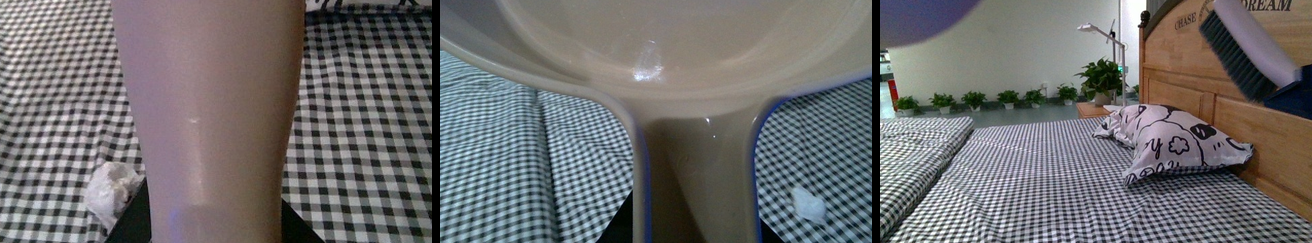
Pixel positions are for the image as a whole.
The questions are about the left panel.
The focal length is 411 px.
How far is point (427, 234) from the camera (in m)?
0.413
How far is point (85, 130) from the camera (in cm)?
60.4
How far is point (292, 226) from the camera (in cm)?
8.4
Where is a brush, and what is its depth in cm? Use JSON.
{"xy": [197, 40], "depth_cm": 7.2}
